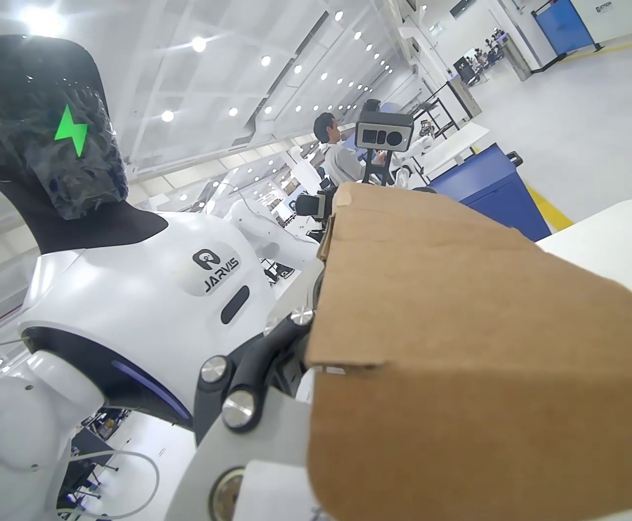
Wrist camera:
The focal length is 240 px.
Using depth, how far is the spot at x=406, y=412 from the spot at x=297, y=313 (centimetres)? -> Approx. 4.7 cm
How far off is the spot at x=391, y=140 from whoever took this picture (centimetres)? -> Approx. 26.2 cm
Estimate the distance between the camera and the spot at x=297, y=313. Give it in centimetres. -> Approx. 8.5 cm
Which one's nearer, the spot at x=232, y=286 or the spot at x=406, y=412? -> The spot at x=406, y=412
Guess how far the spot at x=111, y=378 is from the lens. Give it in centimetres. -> Approx. 24.2 cm
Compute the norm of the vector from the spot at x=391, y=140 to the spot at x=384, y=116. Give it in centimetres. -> Approx. 2.7 cm
